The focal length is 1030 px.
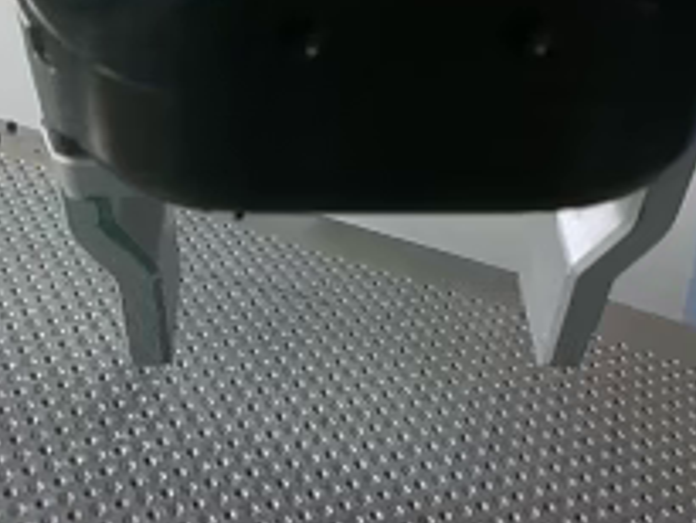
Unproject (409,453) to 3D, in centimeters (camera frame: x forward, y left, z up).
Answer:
(67.7, -4.0, -12.5)

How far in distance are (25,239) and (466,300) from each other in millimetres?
359

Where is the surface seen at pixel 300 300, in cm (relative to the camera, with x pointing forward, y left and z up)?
(80.5, 3.7, -3.1)

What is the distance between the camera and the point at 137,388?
675 mm

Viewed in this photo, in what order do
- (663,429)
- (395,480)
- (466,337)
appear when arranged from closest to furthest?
(395,480) → (663,429) → (466,337)

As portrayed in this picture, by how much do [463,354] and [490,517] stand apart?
0.557 ft

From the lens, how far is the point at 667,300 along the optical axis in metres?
1.184

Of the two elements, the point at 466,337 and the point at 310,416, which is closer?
the point at 310,416

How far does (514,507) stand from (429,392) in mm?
115

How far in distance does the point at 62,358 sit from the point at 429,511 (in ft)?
0.861

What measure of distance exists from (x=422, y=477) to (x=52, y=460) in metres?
0.231

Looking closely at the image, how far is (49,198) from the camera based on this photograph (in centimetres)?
85.8

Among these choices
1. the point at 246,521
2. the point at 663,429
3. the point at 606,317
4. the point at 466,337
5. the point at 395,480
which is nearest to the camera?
the point at 246,521

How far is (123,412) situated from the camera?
65.3 cm

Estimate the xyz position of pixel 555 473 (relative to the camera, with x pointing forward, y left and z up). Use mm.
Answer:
(689, -135, -140)

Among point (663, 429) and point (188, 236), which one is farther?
point (188, 236)

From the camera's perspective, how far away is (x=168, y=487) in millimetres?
605

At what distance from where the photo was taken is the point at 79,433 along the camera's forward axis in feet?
2.061

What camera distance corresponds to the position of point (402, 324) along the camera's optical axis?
806mm

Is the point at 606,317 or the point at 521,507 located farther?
the point at 606,317

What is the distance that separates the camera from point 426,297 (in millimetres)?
846

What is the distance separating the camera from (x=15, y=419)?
0.626 meters

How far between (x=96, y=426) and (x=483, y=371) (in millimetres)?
293
